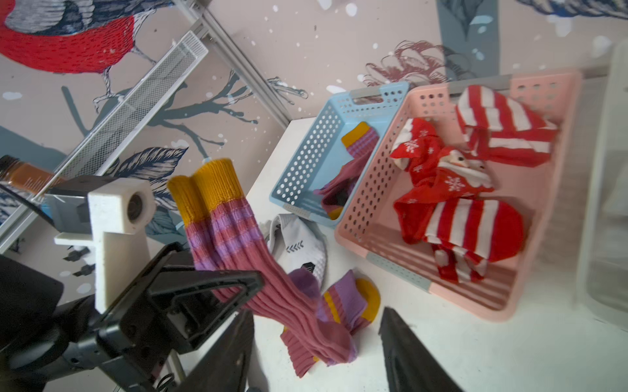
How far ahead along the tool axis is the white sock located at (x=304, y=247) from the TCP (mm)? approximately 291 mm
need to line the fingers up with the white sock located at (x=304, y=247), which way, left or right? left
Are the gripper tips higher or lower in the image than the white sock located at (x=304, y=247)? lower
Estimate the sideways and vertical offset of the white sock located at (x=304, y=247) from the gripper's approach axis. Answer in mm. 24 mm left; 201 mm down
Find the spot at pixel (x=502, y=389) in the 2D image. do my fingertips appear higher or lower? higher
